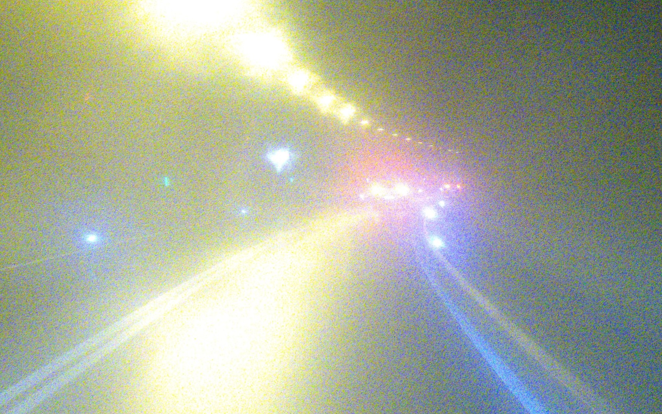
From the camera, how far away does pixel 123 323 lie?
44.3 ft

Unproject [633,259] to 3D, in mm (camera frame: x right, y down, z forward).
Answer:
(3204, 548, 14141)

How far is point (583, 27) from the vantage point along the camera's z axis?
1718cm

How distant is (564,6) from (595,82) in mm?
1601

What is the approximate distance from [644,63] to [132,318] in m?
6.04

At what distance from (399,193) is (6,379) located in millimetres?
58854

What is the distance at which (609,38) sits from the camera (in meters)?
15.6

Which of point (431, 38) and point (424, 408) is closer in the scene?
point (424, 408)

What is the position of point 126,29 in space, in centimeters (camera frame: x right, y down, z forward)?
(-465, -400, 3023)

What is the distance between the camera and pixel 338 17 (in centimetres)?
2881

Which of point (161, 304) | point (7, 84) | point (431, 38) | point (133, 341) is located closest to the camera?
point (133, 341)

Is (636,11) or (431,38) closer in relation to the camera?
(636,11)

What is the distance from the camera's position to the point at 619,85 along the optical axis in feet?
50.4

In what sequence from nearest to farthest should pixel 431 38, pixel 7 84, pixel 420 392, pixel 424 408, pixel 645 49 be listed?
pixel 424 408 < pixel 420 392 < pixel 645 49 < pixel 7 84 < pixel 431 38

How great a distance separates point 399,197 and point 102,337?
55483 mm

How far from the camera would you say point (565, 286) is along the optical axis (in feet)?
57.4

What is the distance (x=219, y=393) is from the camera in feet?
30.9

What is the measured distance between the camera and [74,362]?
1100 centimetres

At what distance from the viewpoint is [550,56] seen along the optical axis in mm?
20836

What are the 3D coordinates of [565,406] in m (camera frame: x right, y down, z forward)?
(1.56, 1.32, 8.92)

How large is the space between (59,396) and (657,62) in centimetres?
714

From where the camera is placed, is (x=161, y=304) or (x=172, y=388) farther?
(x=161, y=304)

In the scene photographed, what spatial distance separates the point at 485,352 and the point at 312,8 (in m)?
16.6
